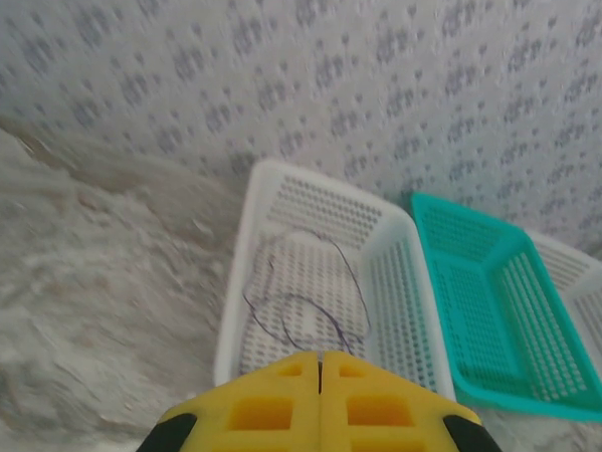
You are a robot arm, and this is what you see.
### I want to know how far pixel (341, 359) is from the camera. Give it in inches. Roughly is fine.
3 in

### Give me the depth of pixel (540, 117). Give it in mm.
594 mm

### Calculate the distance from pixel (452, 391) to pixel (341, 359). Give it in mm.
404 mm

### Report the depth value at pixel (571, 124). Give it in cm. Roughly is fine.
60 cm

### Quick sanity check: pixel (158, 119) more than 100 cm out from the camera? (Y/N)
N

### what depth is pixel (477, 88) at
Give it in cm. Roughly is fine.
56 cm

